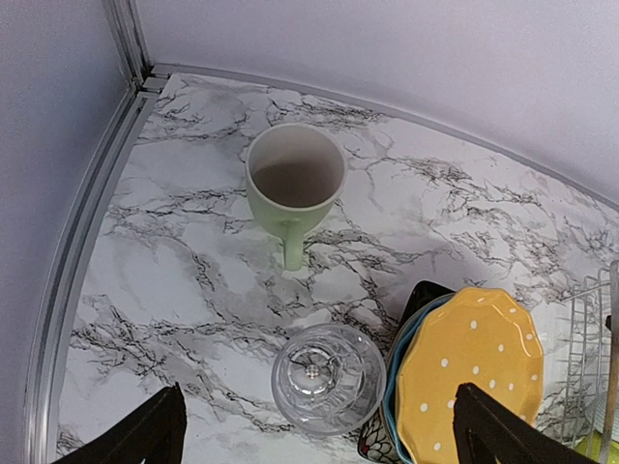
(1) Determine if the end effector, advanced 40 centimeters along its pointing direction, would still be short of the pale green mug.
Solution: nope
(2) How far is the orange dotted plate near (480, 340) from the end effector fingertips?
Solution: 24.9 centimeters
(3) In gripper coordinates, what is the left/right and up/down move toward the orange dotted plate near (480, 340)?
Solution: right 15.8 centimeters / down 11.7 centimeters
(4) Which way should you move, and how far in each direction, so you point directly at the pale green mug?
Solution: left 2.1 centimeters / up 2.8 centimeters
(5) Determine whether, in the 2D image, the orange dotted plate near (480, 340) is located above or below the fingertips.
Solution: above
